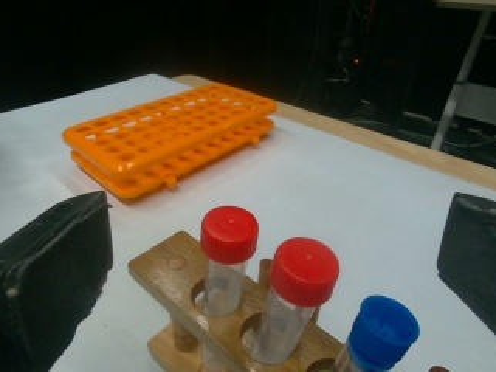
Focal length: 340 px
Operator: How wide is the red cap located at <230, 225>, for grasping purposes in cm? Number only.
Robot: 1.9
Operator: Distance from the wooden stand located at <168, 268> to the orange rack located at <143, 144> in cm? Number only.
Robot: 21.6
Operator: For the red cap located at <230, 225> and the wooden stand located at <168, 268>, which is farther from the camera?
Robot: wooden stand
